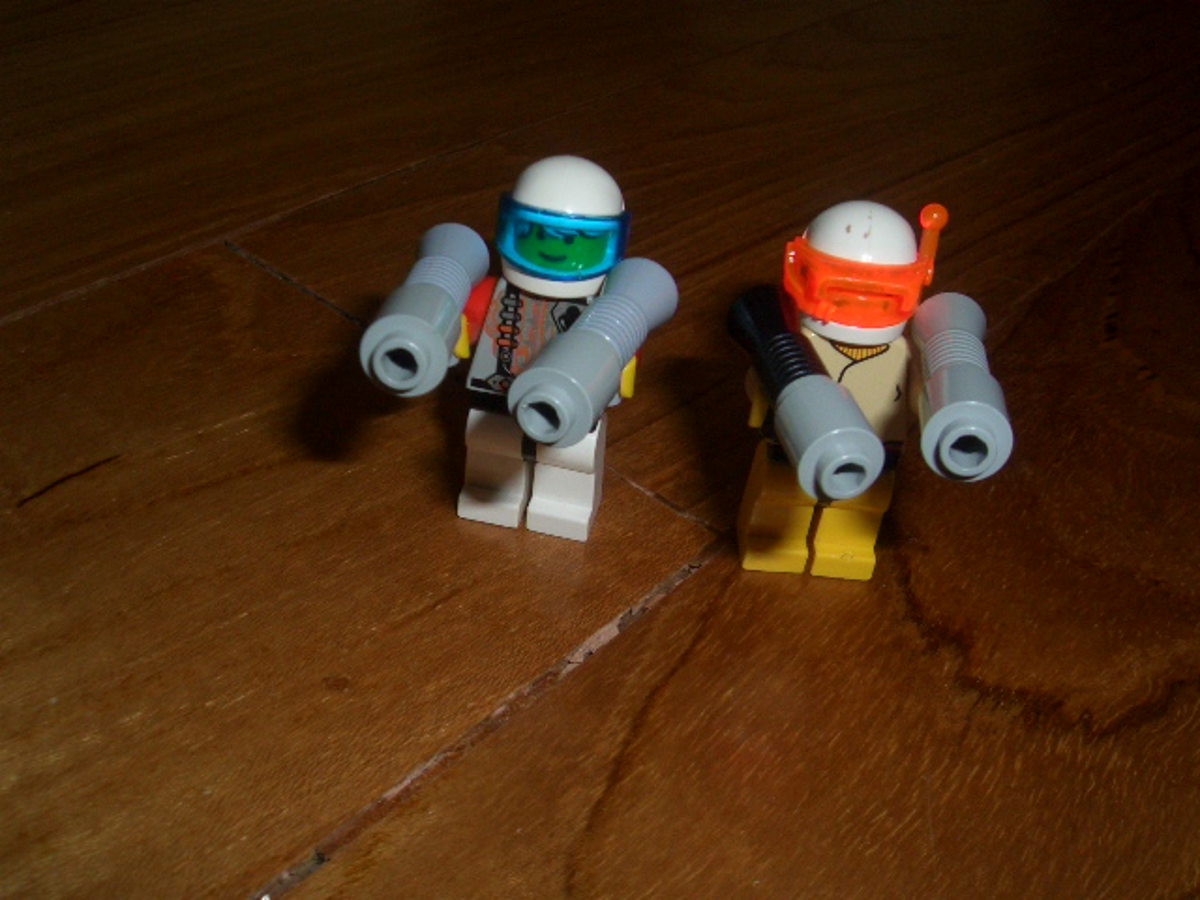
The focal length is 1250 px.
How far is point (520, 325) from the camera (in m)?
0.116
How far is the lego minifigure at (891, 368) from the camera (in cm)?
12.8
